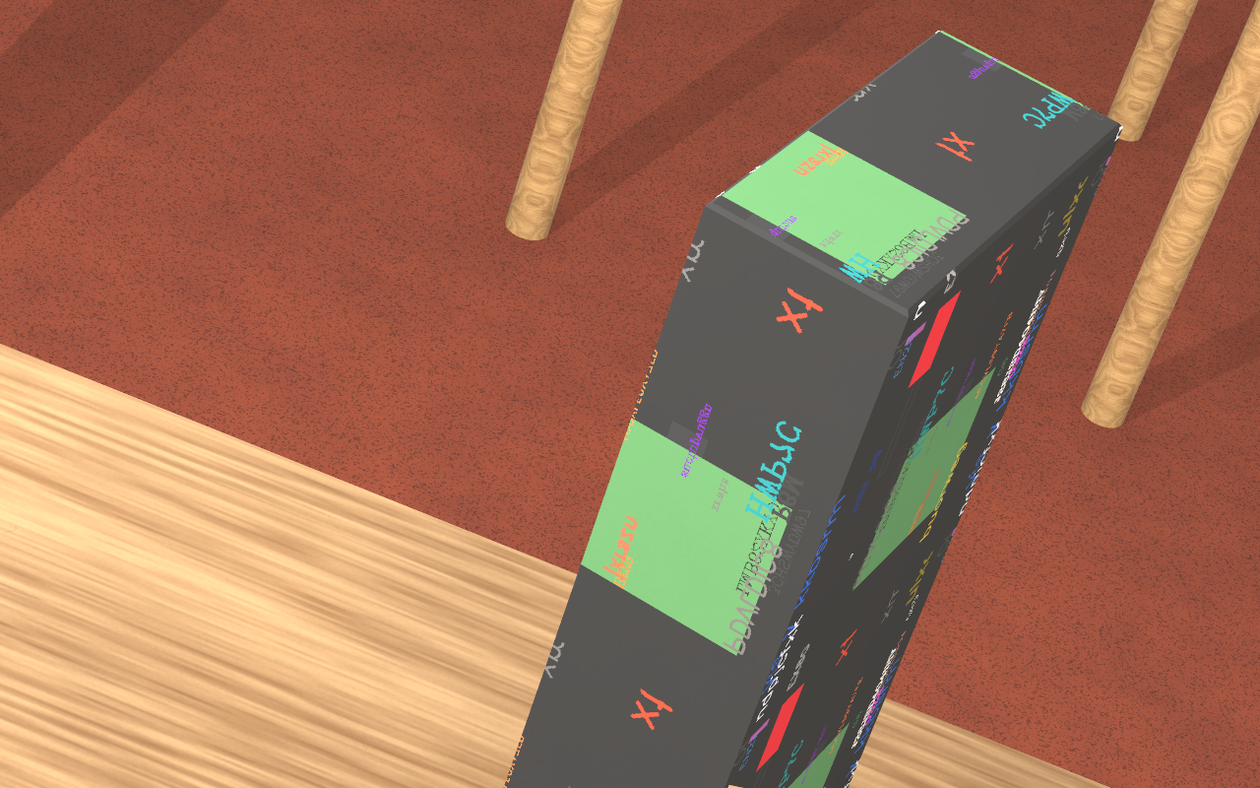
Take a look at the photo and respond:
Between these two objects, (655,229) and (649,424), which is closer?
(649,424)

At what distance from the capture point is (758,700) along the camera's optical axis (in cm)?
62.7

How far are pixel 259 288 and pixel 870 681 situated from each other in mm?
1470

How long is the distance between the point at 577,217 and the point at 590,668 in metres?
1.678

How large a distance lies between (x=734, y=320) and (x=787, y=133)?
1886 mm

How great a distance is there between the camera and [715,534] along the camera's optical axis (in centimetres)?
61.8

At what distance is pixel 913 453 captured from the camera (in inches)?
25.09

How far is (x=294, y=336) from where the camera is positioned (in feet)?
6.954

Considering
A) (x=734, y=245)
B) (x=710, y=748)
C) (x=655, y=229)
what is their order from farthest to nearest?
1. (x=655, y=229)
2. (x=710, y=748)
3. (x=734, y=245)

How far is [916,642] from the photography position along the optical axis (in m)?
2.047

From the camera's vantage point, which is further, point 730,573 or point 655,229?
point 655,229

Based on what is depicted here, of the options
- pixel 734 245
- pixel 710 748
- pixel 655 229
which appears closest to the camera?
pixel 734 245

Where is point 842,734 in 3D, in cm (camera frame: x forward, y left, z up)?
(71.0, -4.1, -6.6)

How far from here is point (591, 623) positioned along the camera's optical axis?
639 mm

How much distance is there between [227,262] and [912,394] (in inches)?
62.10

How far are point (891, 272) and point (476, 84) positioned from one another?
6.026 feet

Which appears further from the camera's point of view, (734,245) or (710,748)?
(710,748)

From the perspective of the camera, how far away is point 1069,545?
2168 millimetres

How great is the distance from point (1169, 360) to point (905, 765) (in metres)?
1.630

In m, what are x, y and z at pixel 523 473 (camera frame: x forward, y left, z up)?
(2.073, 0.061, -0.045)

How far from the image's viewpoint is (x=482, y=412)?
2111mm

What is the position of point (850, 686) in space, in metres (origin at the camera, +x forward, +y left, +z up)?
(0.692, -0.042, -0.055)

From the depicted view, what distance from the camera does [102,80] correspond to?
7.504 ft
